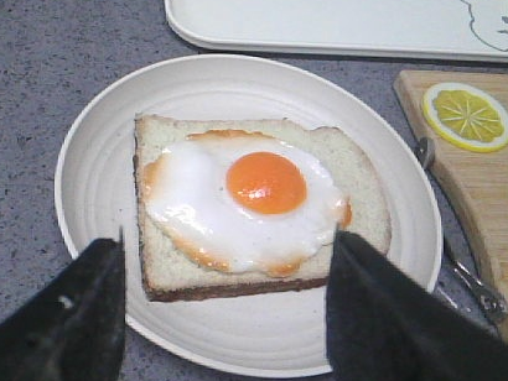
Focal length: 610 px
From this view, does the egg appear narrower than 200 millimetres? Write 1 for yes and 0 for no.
1
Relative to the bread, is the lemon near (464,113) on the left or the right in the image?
right
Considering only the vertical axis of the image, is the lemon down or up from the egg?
up
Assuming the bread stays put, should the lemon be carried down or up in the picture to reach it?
down
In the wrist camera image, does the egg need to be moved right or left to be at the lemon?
right
